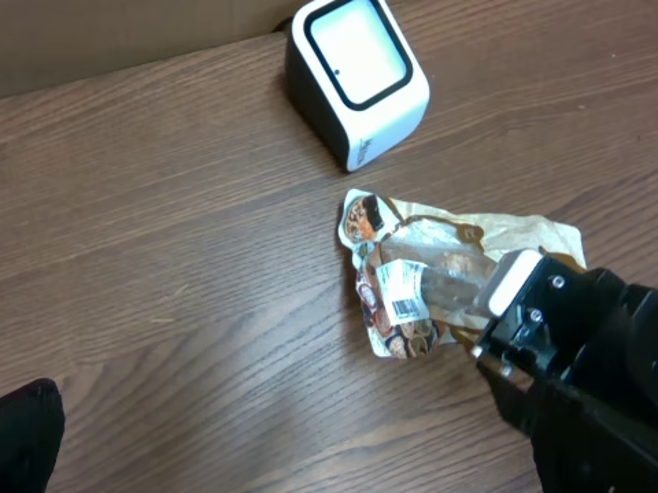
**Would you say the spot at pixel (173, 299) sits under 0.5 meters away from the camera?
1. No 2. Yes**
2

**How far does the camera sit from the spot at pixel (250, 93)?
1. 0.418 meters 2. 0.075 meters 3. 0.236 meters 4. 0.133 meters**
1

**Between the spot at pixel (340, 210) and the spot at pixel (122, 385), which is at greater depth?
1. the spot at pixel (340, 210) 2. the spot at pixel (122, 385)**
1

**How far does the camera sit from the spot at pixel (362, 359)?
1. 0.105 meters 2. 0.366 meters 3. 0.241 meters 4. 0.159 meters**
2

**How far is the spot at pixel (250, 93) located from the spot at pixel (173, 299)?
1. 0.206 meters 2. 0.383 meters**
1

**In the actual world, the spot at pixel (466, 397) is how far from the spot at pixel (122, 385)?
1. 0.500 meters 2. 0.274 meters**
2

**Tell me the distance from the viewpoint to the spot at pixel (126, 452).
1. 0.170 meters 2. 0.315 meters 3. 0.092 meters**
2

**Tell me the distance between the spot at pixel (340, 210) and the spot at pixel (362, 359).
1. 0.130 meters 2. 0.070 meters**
1

